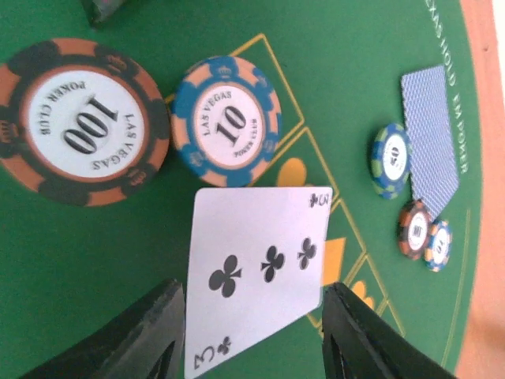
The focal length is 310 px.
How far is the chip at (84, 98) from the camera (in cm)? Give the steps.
Actual size: about 3.9 cm
Edge pixels: (84, 40), (84, 205)
Size in the image = 205 - 40 = 165 px
Depth = focal length * actual size / size in the image = 310 * 3.9 / 165 = 7.3 cm
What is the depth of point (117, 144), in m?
0.079
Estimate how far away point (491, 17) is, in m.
0.304
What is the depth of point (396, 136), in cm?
18.1
